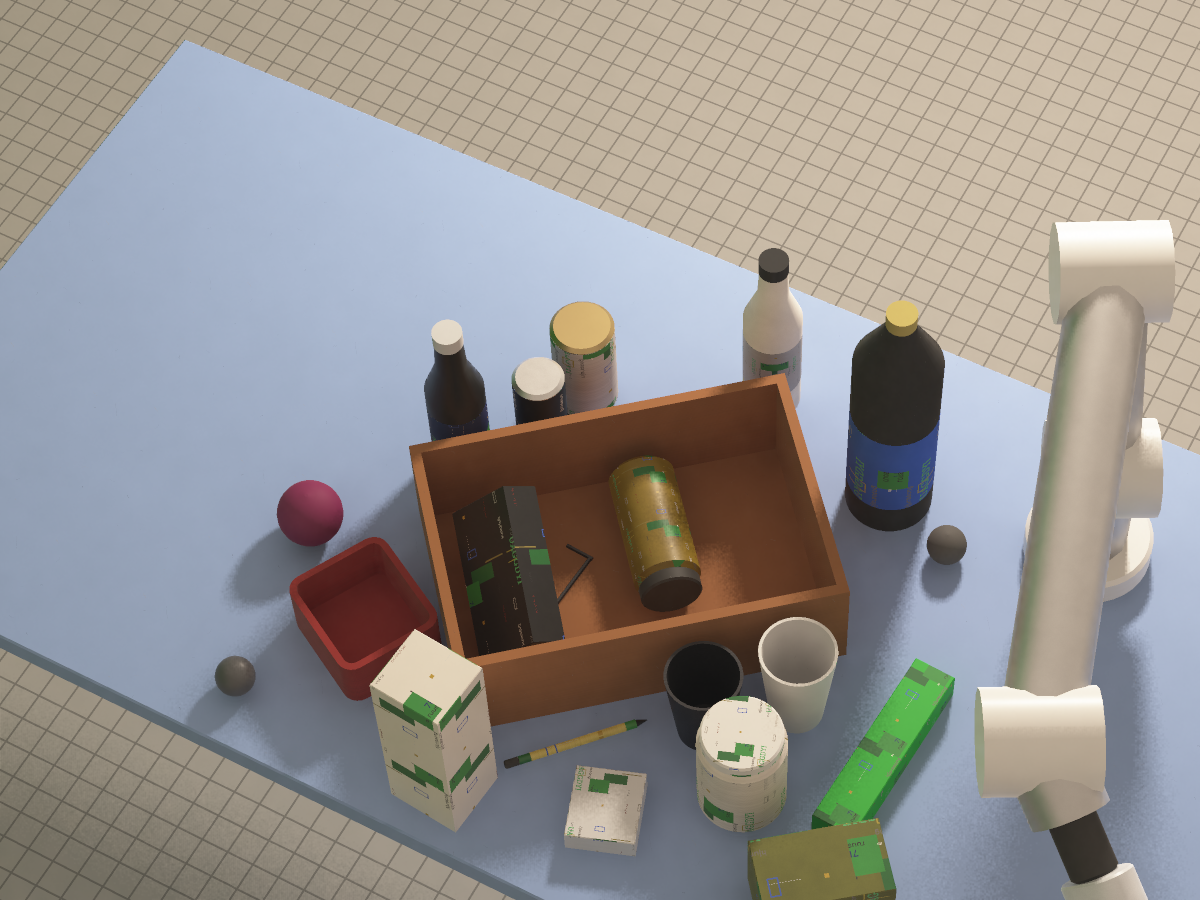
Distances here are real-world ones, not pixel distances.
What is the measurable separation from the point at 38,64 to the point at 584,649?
1902 millimetres

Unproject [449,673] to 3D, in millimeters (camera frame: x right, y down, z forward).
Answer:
(-136, 201, 2773)

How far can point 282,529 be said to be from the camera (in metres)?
3.08

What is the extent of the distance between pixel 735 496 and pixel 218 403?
55.1 centimetres

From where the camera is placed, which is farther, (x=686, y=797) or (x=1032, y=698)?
(x=686, y=797)

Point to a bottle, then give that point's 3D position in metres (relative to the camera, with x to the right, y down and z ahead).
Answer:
(453, 387), at (-0.143, -0.061, 3.006)

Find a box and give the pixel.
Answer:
(605, 810)

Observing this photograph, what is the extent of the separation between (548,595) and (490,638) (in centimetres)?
7.4

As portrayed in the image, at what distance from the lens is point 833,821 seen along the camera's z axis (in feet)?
9.43

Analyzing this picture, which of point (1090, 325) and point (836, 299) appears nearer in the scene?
point (1090, 325)

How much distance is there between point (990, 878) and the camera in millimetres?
2876

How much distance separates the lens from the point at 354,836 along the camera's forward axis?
3749 mm

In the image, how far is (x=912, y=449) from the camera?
2.97m

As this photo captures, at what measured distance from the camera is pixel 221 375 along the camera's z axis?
322.8 cm

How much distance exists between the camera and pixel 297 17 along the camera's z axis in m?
4.49

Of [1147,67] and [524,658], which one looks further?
[1147,67]

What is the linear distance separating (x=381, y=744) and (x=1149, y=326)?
163.4 cm

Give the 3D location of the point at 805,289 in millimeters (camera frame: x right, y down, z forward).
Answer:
(279, -218, 4181)

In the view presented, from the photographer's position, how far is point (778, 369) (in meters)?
3.10
